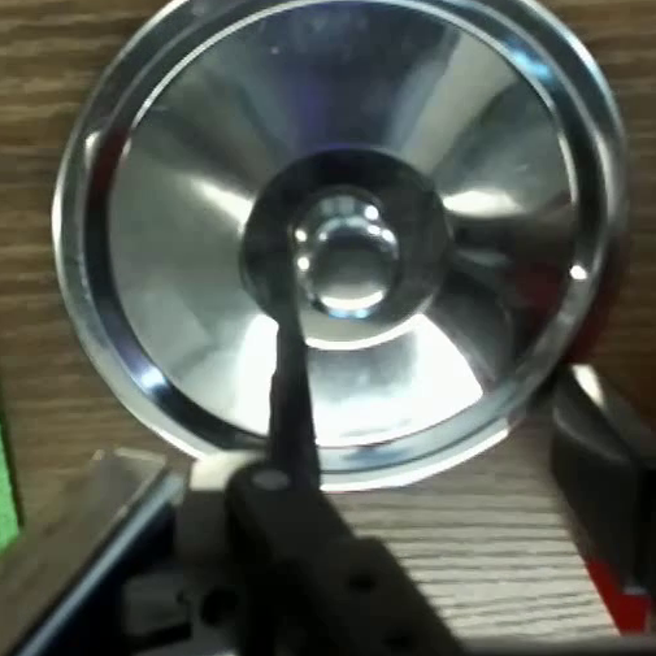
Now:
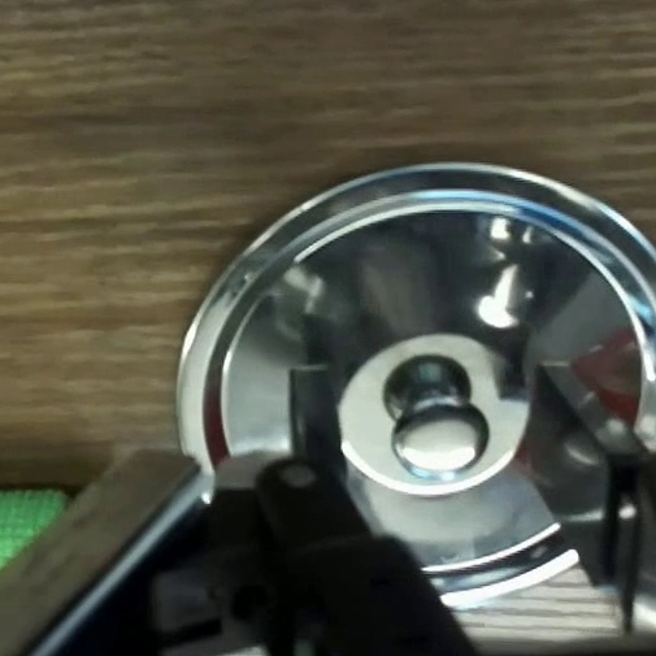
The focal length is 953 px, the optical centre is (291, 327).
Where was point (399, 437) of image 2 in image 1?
moved
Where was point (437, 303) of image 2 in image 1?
[343, 110]
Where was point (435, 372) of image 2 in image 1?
[346, 191]
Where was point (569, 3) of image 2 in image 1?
out of view
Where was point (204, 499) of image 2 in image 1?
moved
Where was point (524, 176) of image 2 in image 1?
out of view
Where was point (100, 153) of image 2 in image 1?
out of view
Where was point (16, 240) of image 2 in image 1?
out of view
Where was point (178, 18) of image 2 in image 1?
out of view
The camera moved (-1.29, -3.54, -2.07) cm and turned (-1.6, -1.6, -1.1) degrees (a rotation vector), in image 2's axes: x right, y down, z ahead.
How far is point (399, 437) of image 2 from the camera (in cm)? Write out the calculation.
Same point in image 1: it moved, so can't triangulate
Estimated depth ≈ 15.0 cm
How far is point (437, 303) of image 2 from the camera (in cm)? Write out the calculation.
Same point in image 1: (343, 110)
Lens distortion: small
Without the rotation = (343, 110) rotated by (1.6, 1.6, 1.1) degrees = (375, 83)
Disparity in y = 83 - 303 = -220 px
Pixels from centre = 83 - 327 = -244 px
Depth = (focal length * move down - pixels from centre * move ahead) / disparity = (953 * (-3.54) - (-244) * (-2.07)) / (-220) = (-3373.62 - 505.08) / (-220) = -3878.7 / (-220) = 17.6 cm
